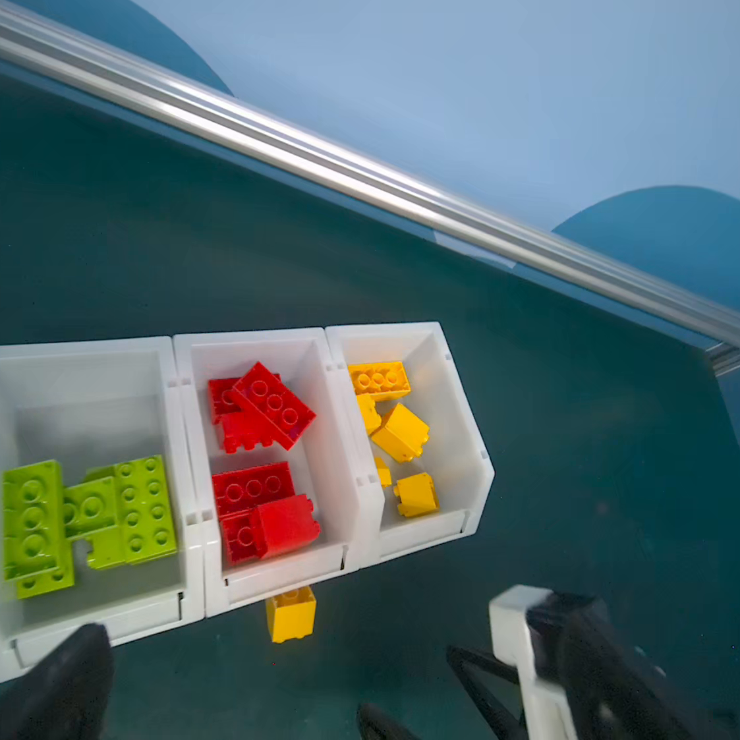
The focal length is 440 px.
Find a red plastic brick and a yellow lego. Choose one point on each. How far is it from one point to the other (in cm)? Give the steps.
Red plastic brick: at (261, 395), depth: about 34.4 cm
Yellow lego: at (292, 606), depth: about 31.7 cm
Difference in the image plane: about 14.2 cm
Depth difference = 34.4 - 31.7 = 2.7 cm
Straight-line distance = sqrt(difference in the image plane^2 + depth difference^2) = sqrt(14.2^2 + 2.7^2) = 14.5 cm
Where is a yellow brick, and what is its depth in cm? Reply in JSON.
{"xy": [415, 488], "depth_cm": 39.3}
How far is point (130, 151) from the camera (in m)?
0.46
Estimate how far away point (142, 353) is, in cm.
31.0
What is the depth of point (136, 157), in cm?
45.6
